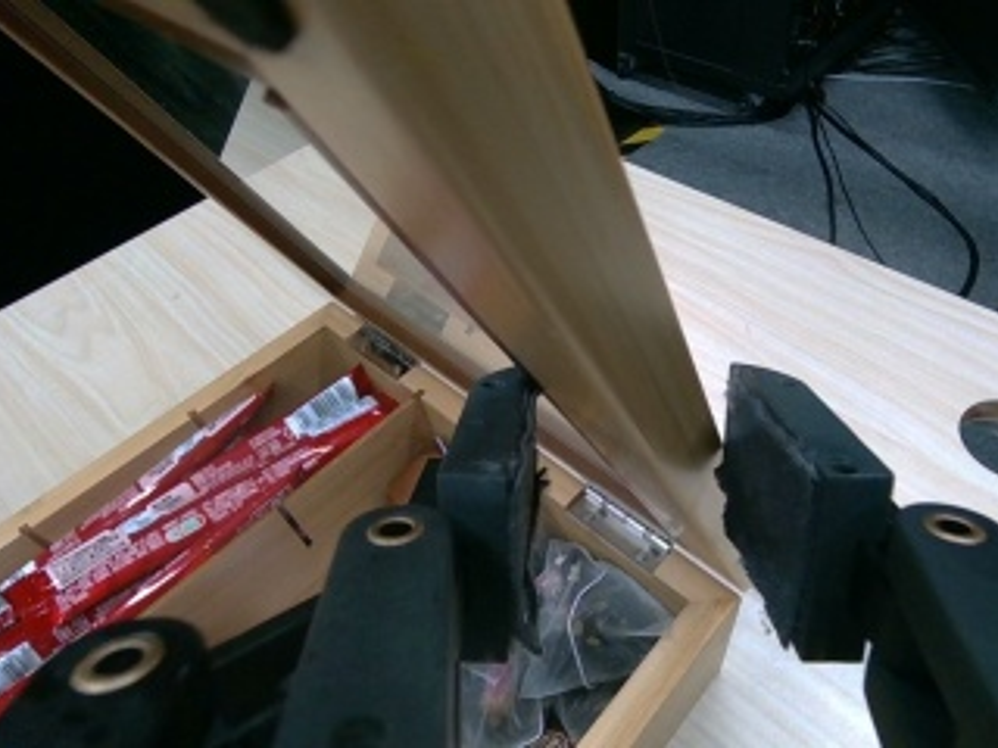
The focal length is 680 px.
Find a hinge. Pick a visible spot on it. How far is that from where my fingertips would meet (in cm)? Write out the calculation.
Where the fingertips would meet: at (625, 412), depth ≈ 11.2 cm
Hinge: at (594, 506), depth ≈ 24.4 cm
Forward = object depth − fingertip depth = 24.4 − 11.2 = 13.2 cm
Right of the fingertips ≈ -0.1 cm
Down from the fingertips ≈ 4.1 cm
Distance = √(forward² + right² + down²) = √(13.2² + (-0.1)² + 4.1²) = 13.8 cm
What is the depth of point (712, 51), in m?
1.632
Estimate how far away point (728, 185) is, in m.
1.538
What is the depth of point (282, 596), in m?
0.275
